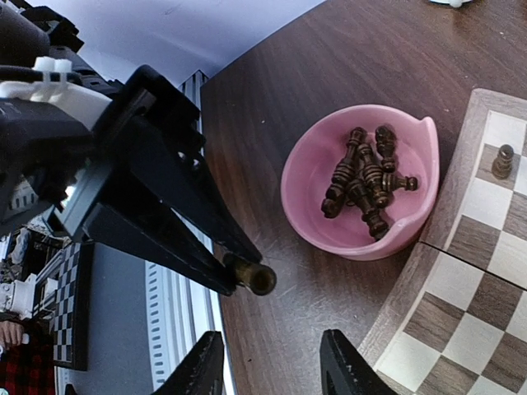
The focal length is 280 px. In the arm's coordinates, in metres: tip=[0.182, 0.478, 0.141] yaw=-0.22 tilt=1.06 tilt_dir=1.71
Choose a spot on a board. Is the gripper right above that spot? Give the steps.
Board: at (447, 335)
Spot straight below the gripper: (361, 340)
Offset right in the image ≈ 0.063 m
Offset up in the image ≈ -0.006 m
Image right, in the arm's axes = (cos(yaw), sin(yaw)) = (cos(-0.22), sin(-0.22)) = (0.976, -0.218)
Image up, in the arm's axes = (-sin(yaw), cos(yaw)) = (0.218, 0.976)
Move = offset right × image right + offset up × image up = 0.063 × (0.976, -0.218) + (-0.006) × (0.218, 0.976) = (0.060, -0.020) m
Target = tip + move = (0.182, 0.478) + (0.060, -0.020) = (0.242, 0.458) m
Length of the move = √(0.060² + (-0.020)²) = 0.063 m
Lined up (within 0.02 m)? 0.063 ≥ 0.02, so no
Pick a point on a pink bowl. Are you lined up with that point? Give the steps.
Pink bowl: at (342, 236)
Spot straight below the gripper: (361, 340)
Offset right in the image ≈ -0.003 m
Offset up in the image ≈ 0.083 m
Image right, in the arm's axes = (cos(yaw), sin(yaw)) = (cos(-0.22), sin(-0.22)) = (0.976, -0.218)
Image up, in the arm's axes = (-sin(yaw), cos(yaw)) = (0.218, 0.976)
Move = offset right × image right + offset up × image up = -0.003 × (0.976, -0.218) + 0.083 × (0.218, 0.976) = (0.015, 0.082) m
Target = tip + move = (0.182, 0.478) + (0.015, 0.082) = (0.197, 0.560) m
Length of the move = √(0.015² + 0.082²) = 0.083 m
Lined up (within 0.02 m)? 0.083 ≥ 0.02, so no
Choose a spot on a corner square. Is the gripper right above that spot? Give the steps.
Corner square: at (496, 298)
Spot straight below the gripper: (361, 340)
Offset right in the image ≈ 0.099 m
Offset up in the image ≈ 0.008 m
Image right, in the arm's axes = (cos(yaw), sin(yaw)) = (cos(-0.22), sin(-0.22)) = (0.976, -0.218)
Image up, in the arm's axes = (-sin(yaw), cos(yaw)) = (0.218, 0.976)
Move = offset right × image right + offset up × image up = 0.099 × (0.976, -0.218) + 0.008 × (0.218, 0.976) = (0.098, -0.014) m
Target = tip + move = (0.182, 0.478) + (0.098, -0.014) = (0.280, 0.464) m
Length of the move = √(0.098² + (-0.014)²) = 0.099 m
Lined up (within 0.02 m)? 0.099 ≥ 0.02, so no
